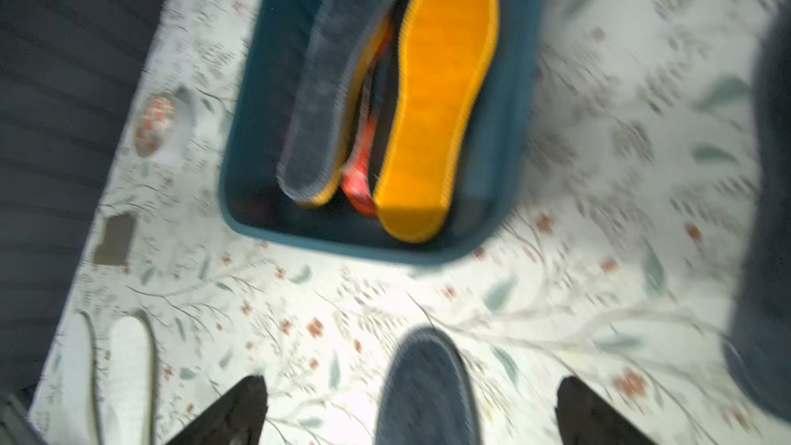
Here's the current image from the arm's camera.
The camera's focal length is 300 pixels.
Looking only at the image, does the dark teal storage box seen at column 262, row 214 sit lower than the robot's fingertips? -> No.
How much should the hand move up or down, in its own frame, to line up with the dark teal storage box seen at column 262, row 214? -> It's 2.6 cm down in the gripper's frame.
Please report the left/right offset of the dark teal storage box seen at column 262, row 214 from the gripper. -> Roughly 13.8 cm left.
